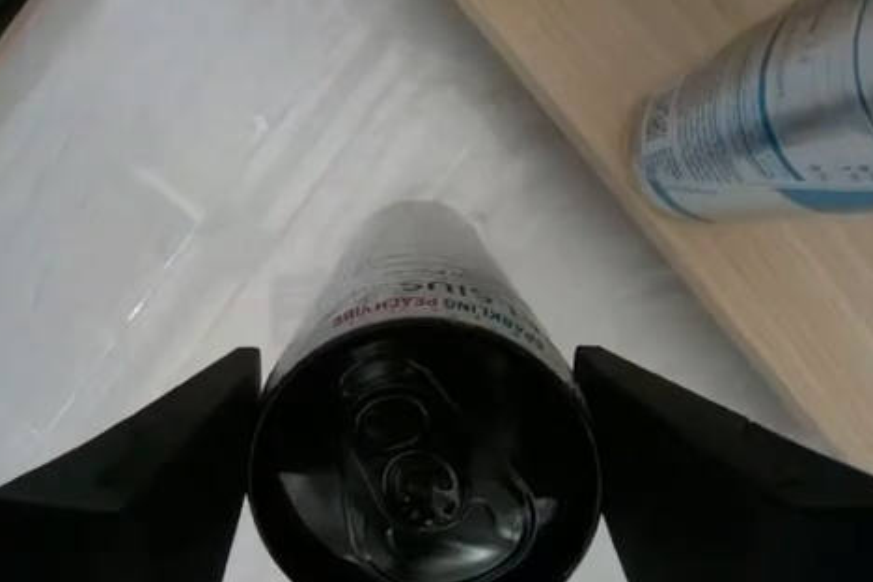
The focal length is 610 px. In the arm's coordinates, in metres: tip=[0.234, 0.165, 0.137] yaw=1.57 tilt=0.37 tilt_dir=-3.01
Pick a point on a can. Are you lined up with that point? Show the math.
Can: pixel (424, 469)
Going straight down, the gripper lands at: (404, 372)
Offset right in the image ≈ 0.002 m
Offset up in the image ≈ -0.012 m
Image right, in the arm's axes = (cos(yaw), sin(yaw)) = (cos(1.57), sin(1.57)) = (0.001, 1.000)
Image up, in the arm's axes = (-sin(yaw), cos(yaw)) = (-1.000, 0.001)
Move = offset right · image right + offset up · image up = 0.002 · (0.001, 1.000) + (-0.012) · (-1.000, 0.001) = (0.012, 0.002) m
Goal = tip + move = (0.234, 0.165) + (0.012, 0.002) = (0.246, 0.167) m
Length of the move = √(0.012² + 0.002²) = 0.012 m
Lined up (within 0.02 m)? 0.012 < 0.02, so yes
